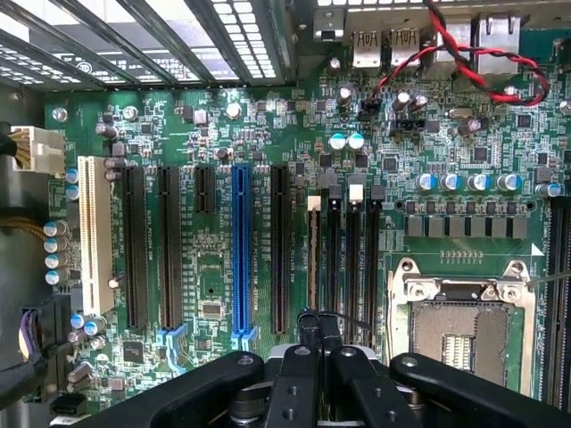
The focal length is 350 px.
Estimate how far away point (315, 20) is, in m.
0.154
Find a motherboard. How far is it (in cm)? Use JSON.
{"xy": [223, 211], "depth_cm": 19.3}
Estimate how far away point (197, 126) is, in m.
0.191
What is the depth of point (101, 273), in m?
0.189
